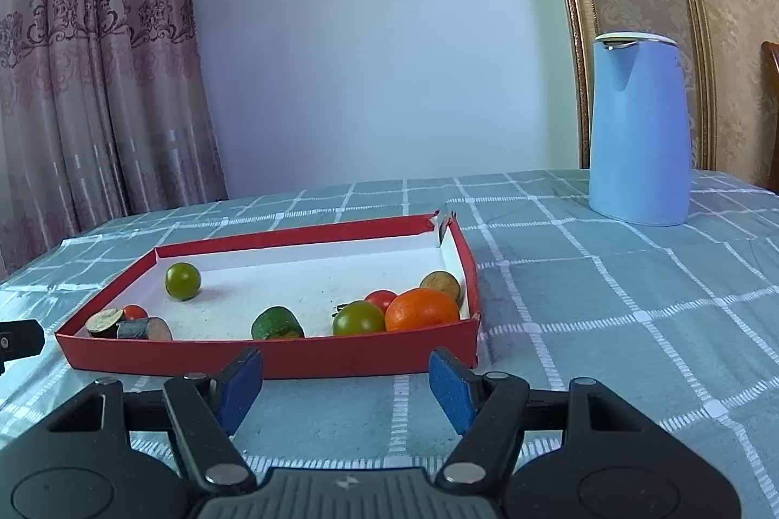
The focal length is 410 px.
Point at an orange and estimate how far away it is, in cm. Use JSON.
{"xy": [421, 307], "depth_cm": 23.0}
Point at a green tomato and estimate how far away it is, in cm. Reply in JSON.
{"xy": [361, 317], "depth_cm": 24.7}
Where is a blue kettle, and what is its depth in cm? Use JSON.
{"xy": [640, 124], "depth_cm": 35.5}
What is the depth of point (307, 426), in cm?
20.3
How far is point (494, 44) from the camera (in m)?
0.946
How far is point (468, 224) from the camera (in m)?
0.456
